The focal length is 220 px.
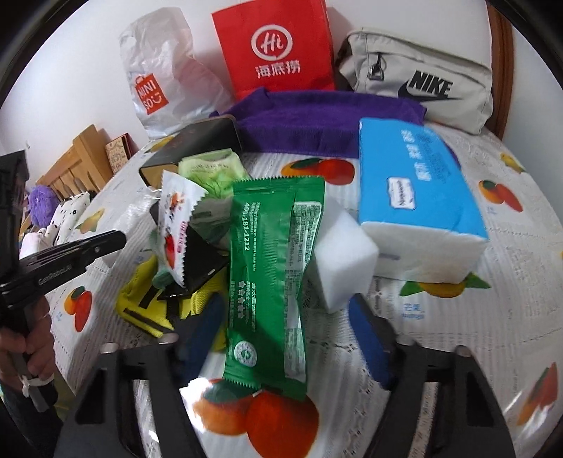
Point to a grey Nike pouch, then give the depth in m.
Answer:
(418, 77), 0.261 m

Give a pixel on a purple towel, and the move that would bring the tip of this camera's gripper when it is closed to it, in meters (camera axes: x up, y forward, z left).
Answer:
(316, 119), offset (0.242, 0.199, -0.051)

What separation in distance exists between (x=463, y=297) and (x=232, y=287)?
0.16m

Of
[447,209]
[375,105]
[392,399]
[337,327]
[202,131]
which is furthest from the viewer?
[375,105]

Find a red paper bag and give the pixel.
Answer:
[274, 49]

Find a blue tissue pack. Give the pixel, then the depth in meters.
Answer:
(418, 197), 0.110 meters

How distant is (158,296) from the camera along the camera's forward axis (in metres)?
0.14

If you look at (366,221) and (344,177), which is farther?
(344,177)

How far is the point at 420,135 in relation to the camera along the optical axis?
15.5cm

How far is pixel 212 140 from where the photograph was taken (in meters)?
0.22

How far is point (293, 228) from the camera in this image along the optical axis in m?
0.11

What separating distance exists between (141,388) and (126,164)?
0.50 m

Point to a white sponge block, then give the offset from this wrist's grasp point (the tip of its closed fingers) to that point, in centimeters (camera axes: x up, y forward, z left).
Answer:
[337,260], offset (2.6, -2.8, -2.3)

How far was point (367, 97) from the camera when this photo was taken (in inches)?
12.98

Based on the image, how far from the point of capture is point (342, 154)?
0.24 metres

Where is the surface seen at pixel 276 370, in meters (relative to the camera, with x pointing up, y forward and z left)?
(-0.073, 0.106, 0.005)

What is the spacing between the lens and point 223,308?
0.342 ft

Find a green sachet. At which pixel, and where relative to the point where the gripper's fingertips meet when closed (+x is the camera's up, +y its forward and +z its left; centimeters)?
[271, 275], offset (1.9, -2.2, 0.9)

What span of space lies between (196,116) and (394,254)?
0.49 m

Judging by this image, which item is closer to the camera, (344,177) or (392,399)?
(392,399)

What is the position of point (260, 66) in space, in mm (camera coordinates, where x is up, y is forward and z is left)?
(371, 352, 55)

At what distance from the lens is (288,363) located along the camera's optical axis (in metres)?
0.10

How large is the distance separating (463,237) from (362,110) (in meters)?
0.35
